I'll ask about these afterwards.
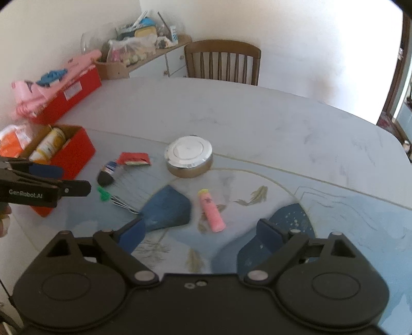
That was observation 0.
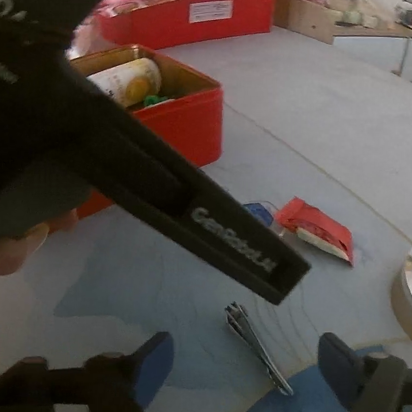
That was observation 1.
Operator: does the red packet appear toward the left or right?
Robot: right
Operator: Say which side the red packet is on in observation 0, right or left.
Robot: left
